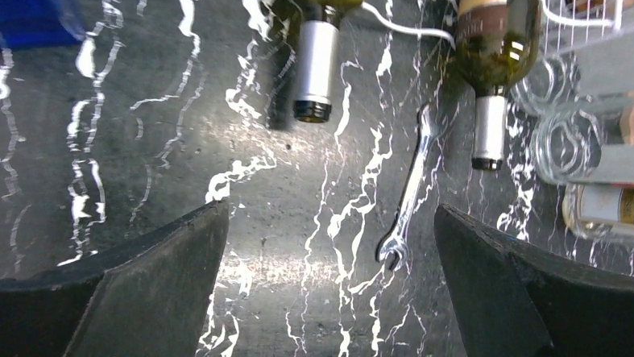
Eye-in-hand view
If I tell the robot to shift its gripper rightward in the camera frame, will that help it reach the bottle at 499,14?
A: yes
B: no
A
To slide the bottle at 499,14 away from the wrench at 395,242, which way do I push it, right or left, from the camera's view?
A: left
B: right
B
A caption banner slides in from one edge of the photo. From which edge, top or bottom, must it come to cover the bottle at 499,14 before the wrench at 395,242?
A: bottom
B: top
B
